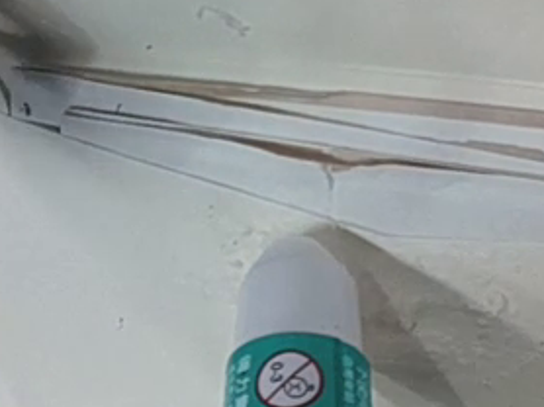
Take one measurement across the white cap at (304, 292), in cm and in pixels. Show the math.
Physical span ≈ 1.9 cm
Opposite edges: (240, 290), (356, 294)
Span in the image = √((356 - 240)² + (294 - 290)²) = 116 px
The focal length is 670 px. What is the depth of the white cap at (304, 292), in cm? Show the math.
Depth = focal length × physical span / span in the image = 670 × 1.9 / 116 = 11.0 cm
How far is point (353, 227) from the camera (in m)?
0.117
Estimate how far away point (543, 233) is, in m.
0.102
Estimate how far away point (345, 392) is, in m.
0.091
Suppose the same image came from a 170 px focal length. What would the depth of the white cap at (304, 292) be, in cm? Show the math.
Depth = focal length × physical span / span in the image = 170 × 1.9 / 116 = 2.8 cm
